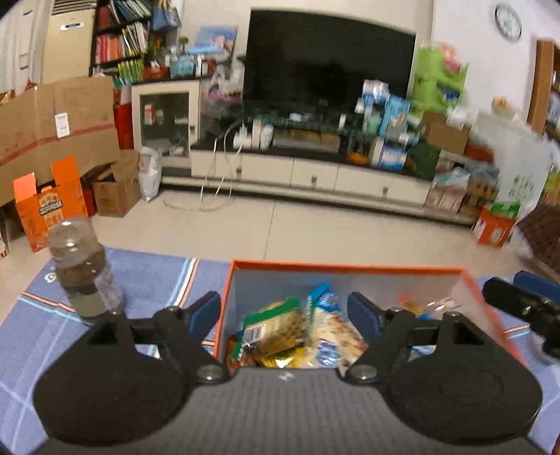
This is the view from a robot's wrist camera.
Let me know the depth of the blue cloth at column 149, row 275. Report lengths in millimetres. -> 350
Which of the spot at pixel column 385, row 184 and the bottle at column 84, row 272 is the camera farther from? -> spot at pixel column 385, row 184
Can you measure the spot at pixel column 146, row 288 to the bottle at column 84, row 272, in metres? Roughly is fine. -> 0.11
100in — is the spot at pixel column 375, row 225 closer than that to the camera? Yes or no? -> Yes
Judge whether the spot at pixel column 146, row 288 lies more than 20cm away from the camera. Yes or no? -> Yes
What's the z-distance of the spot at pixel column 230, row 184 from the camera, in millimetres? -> 1396
